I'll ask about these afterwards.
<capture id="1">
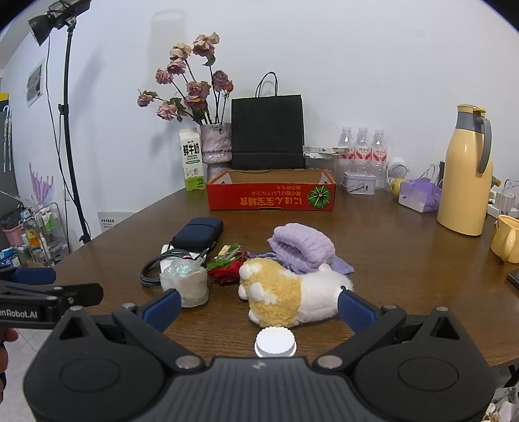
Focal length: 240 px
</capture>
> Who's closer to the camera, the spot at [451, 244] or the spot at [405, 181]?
the spot at [451, 244]
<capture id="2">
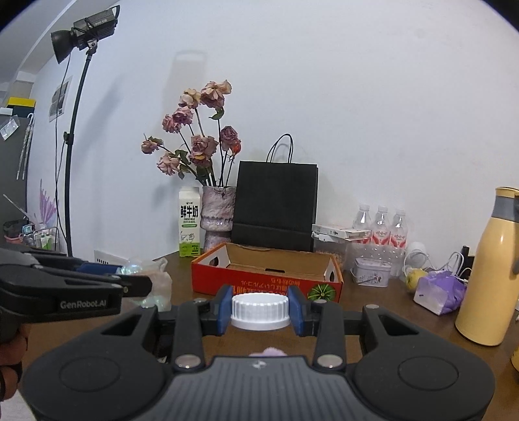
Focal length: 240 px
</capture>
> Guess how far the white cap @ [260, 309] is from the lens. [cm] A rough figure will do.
roughly 12cm
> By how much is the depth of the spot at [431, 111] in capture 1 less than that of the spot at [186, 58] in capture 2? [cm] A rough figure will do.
21cm
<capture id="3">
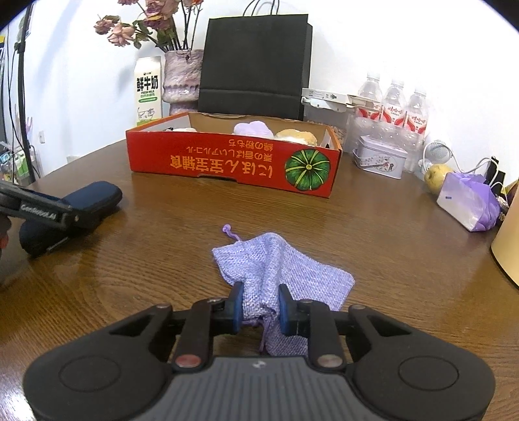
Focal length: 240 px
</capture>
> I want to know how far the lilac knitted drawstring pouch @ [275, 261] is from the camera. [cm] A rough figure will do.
roughly 16cm
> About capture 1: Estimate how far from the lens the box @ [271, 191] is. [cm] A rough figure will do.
roughly 59cm
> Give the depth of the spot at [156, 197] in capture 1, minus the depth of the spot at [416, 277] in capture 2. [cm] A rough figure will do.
58cm
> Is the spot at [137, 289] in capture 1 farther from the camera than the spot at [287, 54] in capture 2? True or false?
false
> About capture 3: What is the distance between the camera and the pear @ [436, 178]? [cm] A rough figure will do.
roughly 37cm
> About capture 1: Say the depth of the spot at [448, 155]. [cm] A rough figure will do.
roughly 43cm
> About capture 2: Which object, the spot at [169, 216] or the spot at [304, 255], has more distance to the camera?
the spot at [169, 216]
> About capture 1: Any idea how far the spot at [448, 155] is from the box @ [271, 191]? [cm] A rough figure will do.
roughly 47cm
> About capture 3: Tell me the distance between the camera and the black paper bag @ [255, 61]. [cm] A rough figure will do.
roughly 43cm
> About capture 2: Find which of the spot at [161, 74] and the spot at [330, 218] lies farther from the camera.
the spot at [161, 74]
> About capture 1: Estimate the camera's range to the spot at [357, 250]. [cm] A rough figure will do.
roughly 40cm
